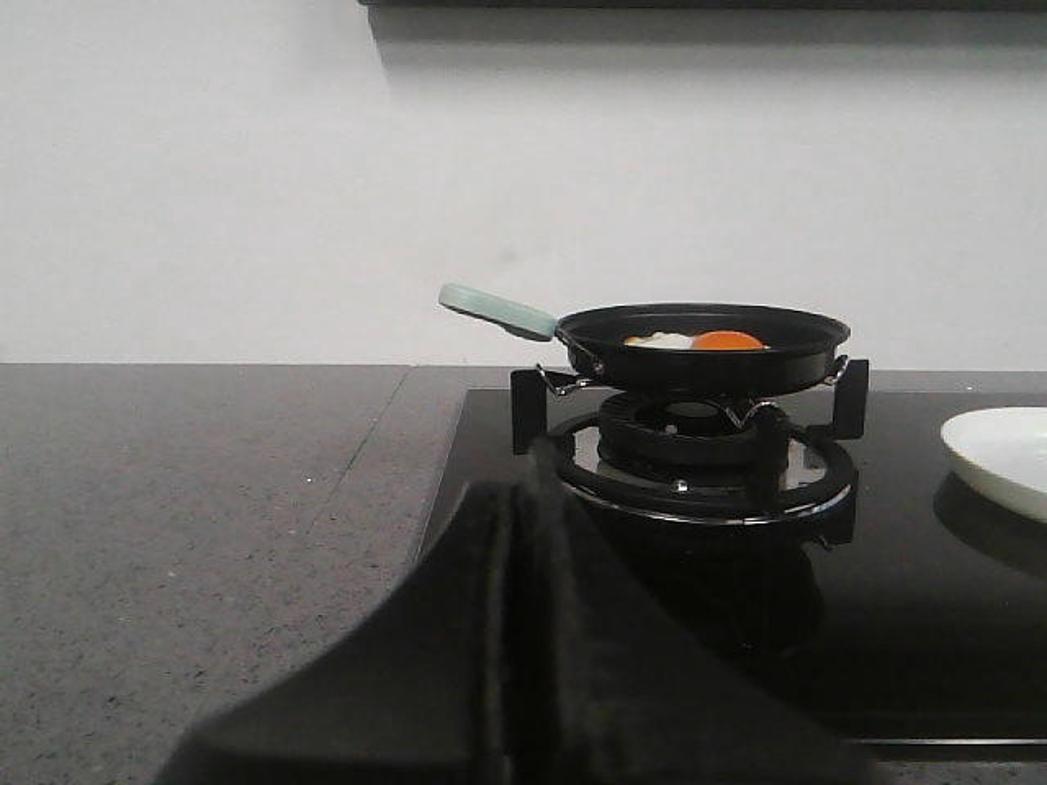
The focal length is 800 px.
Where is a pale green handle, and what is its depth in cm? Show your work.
Location: (494, 309)
Endpoints: (441, 294), (556, 332)
Size in the image = sqrt((556 - 441)**2 + (332 - 294)**2) = 121 px
Real size ~ 6.2 cm
Distance from the camera = focal length * real size / size in the image = 800 * 6.2 / 121 = 41.0 cm
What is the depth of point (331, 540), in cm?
39.7
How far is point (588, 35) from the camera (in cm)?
68.1
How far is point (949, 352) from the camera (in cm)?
75.0
